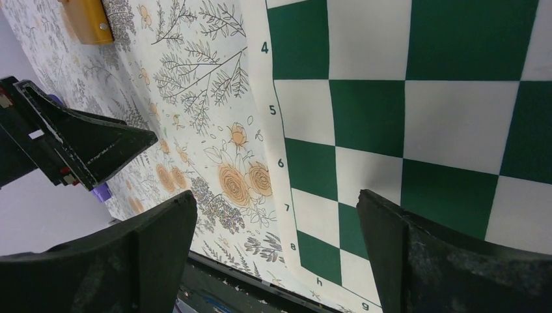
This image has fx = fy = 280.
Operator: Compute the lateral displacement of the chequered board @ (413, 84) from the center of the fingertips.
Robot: 5.6 centimeters right
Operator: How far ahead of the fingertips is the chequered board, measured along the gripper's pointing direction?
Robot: 1.7 centimeters
